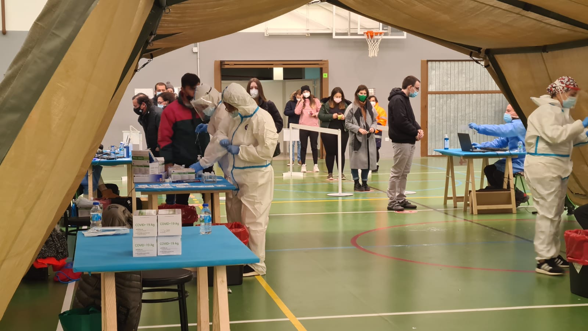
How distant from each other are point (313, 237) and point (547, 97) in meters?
2.69

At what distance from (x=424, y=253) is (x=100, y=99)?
3998mm

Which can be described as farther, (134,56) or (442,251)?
(442,251)

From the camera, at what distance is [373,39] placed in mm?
15648

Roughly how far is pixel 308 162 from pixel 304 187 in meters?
4.57

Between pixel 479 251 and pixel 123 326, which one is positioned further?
pixel 479 251

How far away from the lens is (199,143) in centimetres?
614

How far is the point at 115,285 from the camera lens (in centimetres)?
265

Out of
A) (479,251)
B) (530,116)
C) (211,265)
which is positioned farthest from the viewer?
(479,251)

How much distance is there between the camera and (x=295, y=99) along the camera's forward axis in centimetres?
1343

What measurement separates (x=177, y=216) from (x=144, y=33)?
1.18 meters

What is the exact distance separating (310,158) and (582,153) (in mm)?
10719

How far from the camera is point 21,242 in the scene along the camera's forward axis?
1.76 m

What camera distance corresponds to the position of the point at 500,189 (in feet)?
25.2

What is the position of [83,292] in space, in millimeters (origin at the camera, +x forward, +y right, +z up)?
(3037, -1056, -636)

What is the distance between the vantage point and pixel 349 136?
31.6 ft

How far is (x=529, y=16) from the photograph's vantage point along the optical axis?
4625 millimetres

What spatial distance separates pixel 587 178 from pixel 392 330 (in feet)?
10.1

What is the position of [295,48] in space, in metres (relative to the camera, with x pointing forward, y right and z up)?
(15.67, 0.04, 3.04)

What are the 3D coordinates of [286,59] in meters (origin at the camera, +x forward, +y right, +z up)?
(15.62, -0.19, 2.75)

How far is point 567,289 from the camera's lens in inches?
171

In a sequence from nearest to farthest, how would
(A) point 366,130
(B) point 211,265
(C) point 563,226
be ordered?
(B) point 211,265 → (C) point 563,226 → (A) point 366,130
